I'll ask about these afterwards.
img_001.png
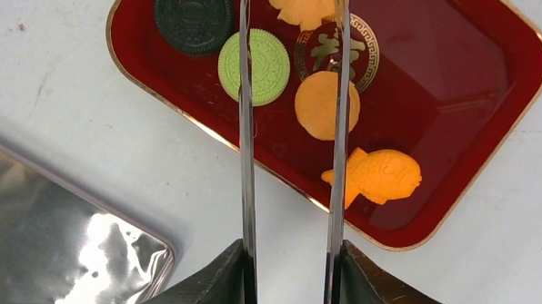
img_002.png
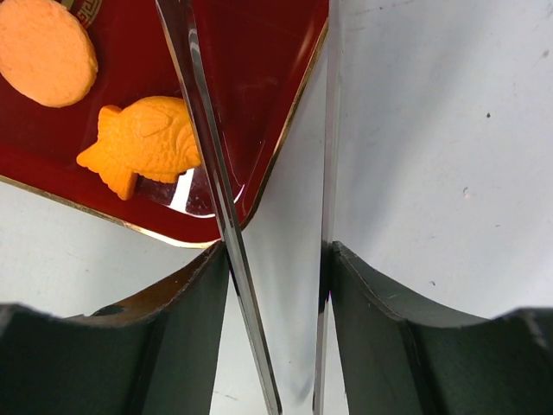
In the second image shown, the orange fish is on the left.
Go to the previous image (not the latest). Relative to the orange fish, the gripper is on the left.
